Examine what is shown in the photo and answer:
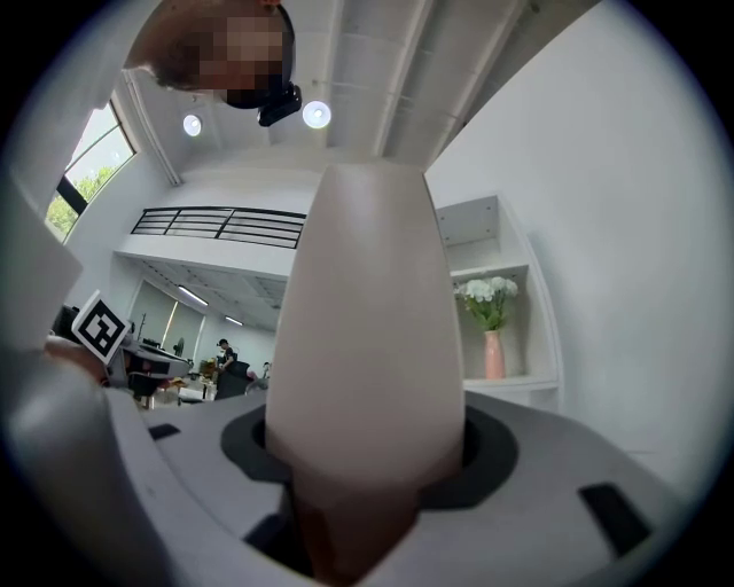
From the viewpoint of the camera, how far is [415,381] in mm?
67

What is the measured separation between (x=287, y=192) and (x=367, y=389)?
4.04 meters

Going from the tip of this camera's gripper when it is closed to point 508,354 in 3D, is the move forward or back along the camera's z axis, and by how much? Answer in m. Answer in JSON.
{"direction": "forward", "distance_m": 0.379}

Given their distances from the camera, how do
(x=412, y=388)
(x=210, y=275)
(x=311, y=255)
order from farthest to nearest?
(x=210, y=275) → (x=311, y=255) → (x=412, y=388)

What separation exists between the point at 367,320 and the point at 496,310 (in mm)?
471

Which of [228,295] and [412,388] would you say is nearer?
[412,388]

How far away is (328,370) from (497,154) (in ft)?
4.23

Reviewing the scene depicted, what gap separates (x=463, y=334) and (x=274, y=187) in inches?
162.45

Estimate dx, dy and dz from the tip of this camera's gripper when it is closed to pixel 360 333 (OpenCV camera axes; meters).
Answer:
(0.004, -0.036, -0.032)

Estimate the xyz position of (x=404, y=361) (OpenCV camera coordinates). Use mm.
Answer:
(16, 28, 70)

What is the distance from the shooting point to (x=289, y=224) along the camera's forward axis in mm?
2798

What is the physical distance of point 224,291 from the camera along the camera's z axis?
3.33m

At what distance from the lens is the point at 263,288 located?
319.3 centimetres

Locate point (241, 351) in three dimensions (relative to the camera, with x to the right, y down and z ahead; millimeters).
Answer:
(-4230, 1889, 4929)

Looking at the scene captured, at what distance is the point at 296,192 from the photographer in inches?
122.70

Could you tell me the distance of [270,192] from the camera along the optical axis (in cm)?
296.2

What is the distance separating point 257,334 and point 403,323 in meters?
6.71

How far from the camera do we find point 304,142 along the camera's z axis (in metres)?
3.56

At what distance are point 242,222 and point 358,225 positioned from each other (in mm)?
3613

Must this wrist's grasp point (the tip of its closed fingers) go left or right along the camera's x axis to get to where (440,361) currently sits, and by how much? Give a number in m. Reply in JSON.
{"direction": "right", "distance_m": 0.039}

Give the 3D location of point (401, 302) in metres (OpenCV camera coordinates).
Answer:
(0.016, 0.003, 0.079)

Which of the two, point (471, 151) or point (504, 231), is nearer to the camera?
point (504, 231)

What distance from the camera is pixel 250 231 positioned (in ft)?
8.56

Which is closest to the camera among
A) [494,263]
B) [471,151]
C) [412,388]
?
[412,388]

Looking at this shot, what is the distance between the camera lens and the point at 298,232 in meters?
2.78

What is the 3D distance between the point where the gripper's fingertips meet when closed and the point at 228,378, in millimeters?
2325
